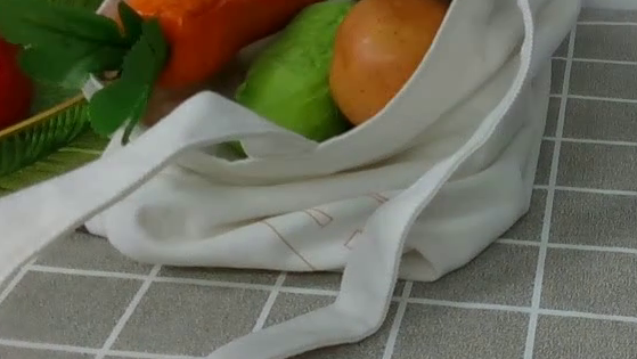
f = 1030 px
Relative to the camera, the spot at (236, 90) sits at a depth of 0.47 metres.
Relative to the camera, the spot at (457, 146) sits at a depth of 0.40 metres.
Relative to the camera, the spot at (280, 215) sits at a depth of 0.40 metres.
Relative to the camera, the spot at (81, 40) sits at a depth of 0.41 metres.
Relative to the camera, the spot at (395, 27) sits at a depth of 0.41 metres.
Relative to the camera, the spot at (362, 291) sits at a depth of 0.38 metres.
